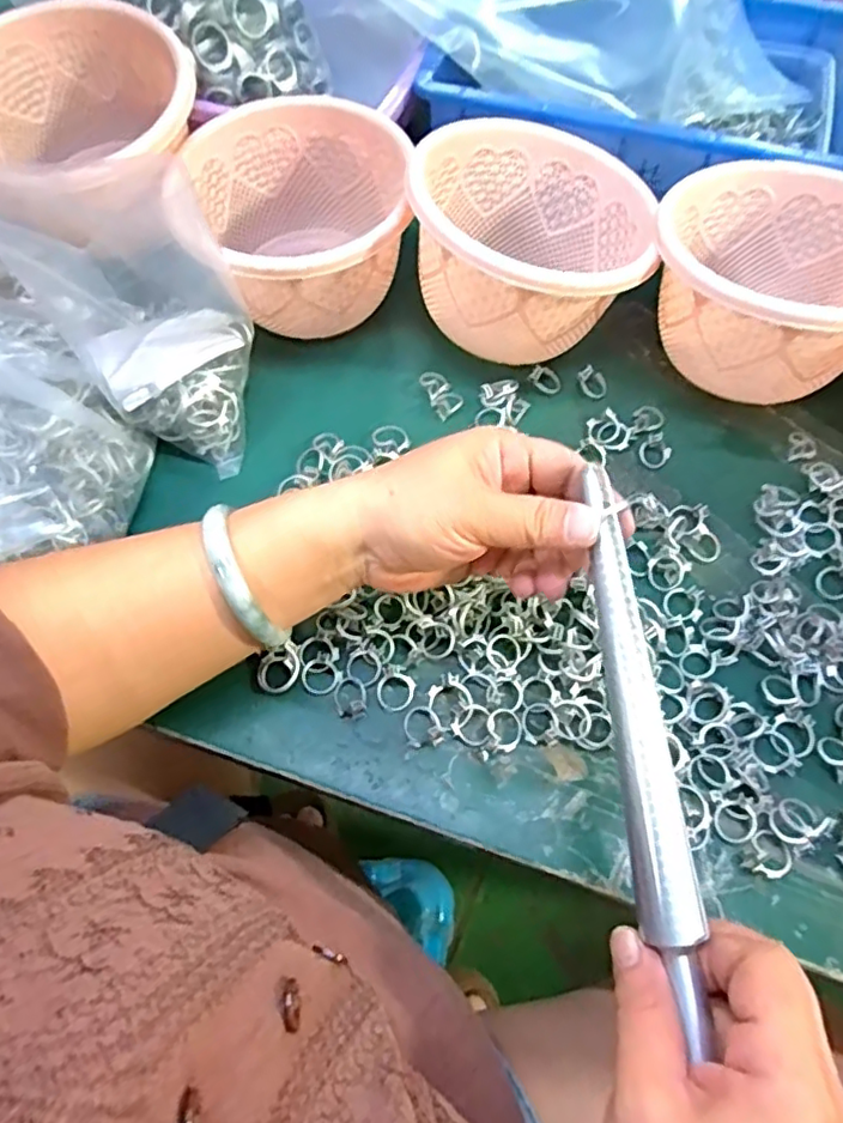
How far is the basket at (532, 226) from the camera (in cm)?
41.9
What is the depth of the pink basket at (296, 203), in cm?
43.7
